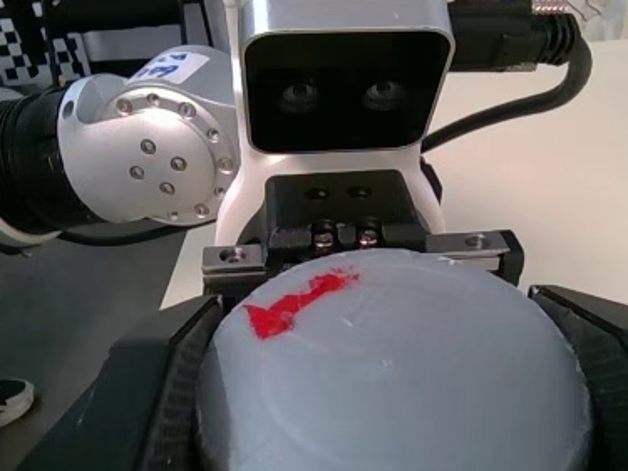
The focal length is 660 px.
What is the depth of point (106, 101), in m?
0.241
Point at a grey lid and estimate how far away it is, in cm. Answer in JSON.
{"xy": [396, 429], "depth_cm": 7.2}
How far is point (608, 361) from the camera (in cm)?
7.8
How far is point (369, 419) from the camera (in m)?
0.073
